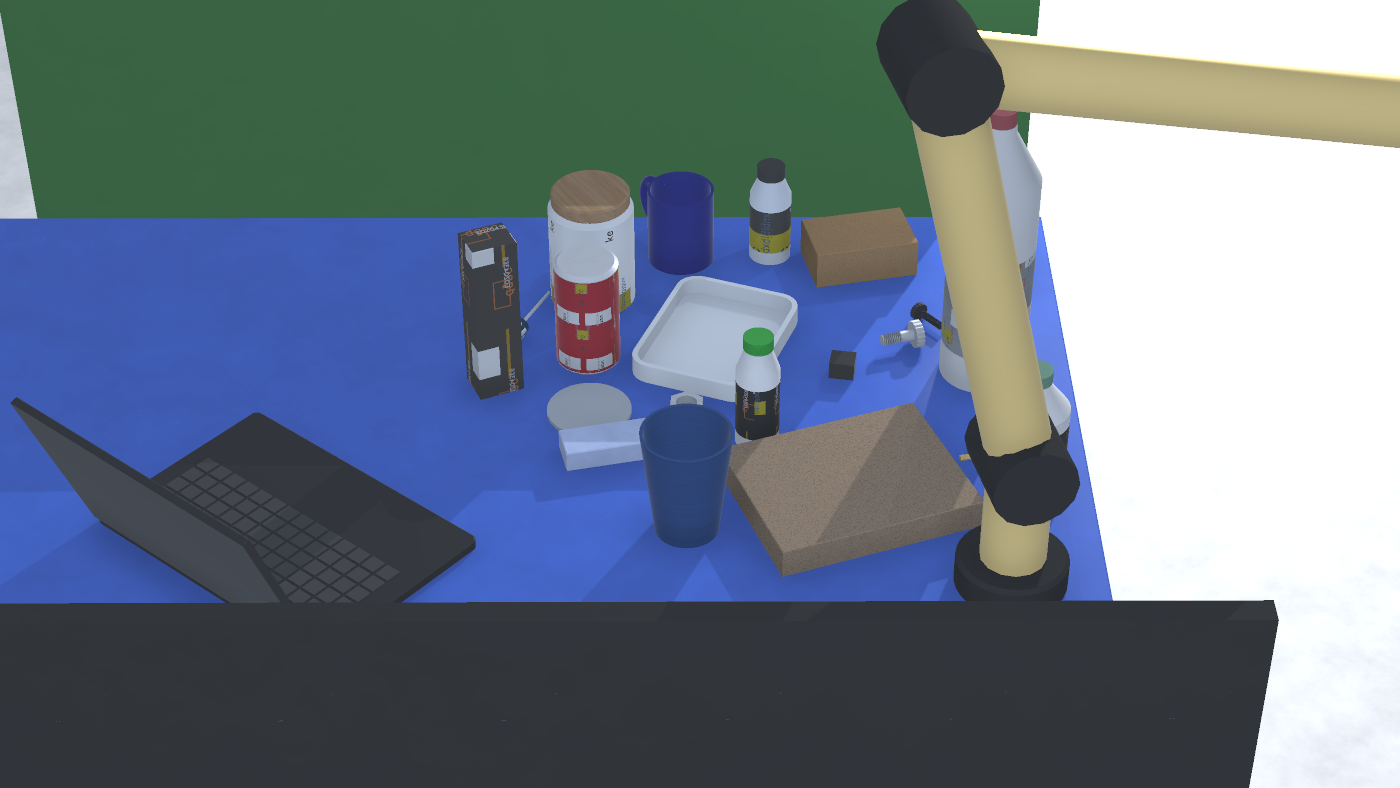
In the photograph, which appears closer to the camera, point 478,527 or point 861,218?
point 478,527

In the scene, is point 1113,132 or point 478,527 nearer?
point 478,527

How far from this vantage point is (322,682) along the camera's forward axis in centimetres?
185.6

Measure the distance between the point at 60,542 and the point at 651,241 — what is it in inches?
28.31

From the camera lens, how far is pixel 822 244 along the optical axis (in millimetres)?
2860

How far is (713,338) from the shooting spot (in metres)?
2.793

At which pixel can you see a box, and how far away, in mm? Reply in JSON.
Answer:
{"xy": [859, 247], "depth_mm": 2856}

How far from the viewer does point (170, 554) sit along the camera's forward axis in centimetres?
246.9

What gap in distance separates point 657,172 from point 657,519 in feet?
2.545

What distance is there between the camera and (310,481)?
259.4 centimetres

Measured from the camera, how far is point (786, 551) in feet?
8.150

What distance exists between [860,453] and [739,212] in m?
0.705

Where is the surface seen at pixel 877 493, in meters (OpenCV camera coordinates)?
(0.169, 0.094, 2.550)

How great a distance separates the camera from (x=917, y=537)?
8.319ft

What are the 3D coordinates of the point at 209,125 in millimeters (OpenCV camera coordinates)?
(-577, -316, 3160)

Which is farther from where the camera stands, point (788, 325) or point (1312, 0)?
point (1312, 0)

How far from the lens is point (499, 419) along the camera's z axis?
8.826ft

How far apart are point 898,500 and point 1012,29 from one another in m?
0.771
